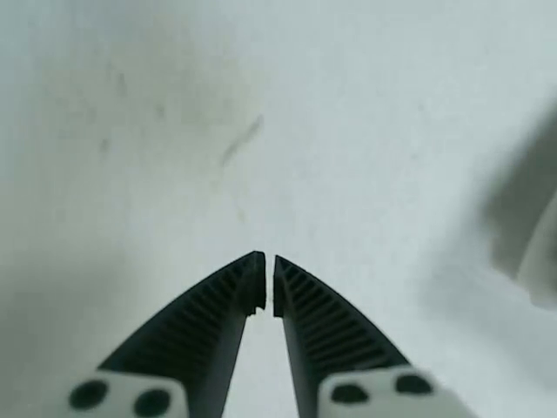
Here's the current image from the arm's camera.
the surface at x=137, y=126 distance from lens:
19.8 centimetres
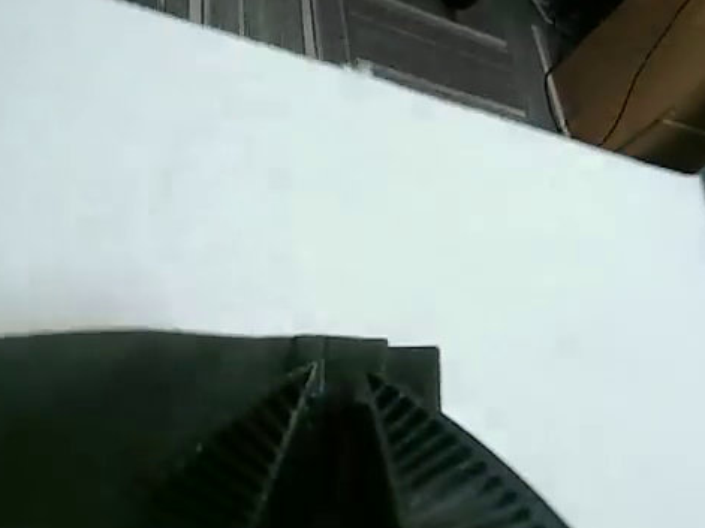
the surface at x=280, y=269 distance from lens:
23.4 centimetres
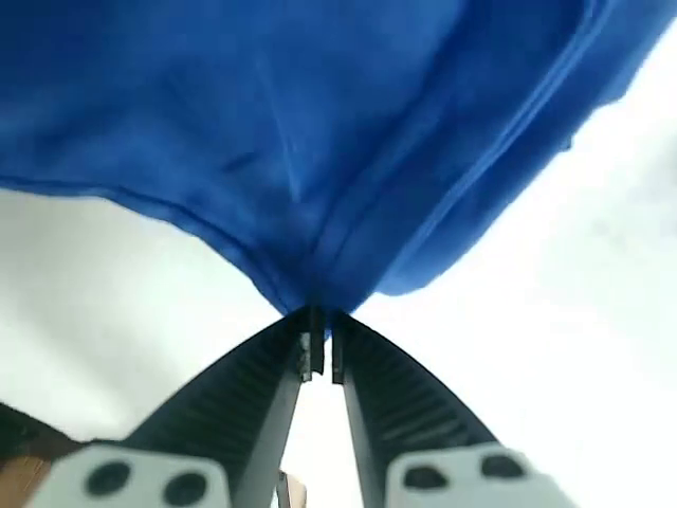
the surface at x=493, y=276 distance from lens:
15.2 centimetres
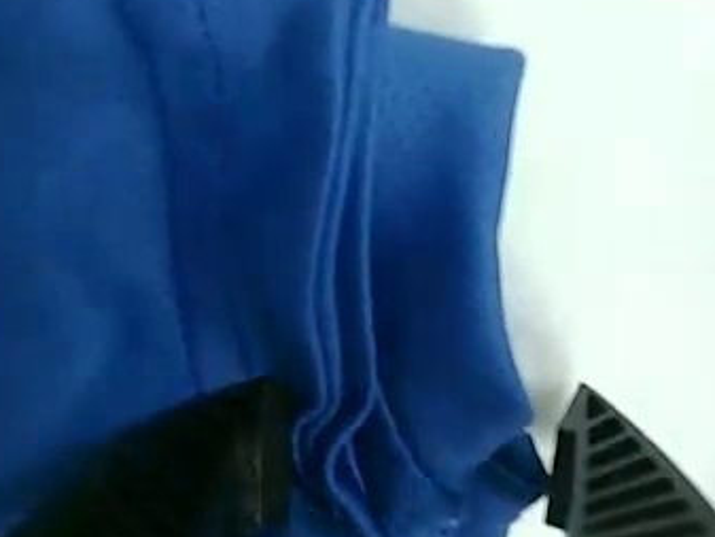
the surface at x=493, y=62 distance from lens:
9.5 centimetres
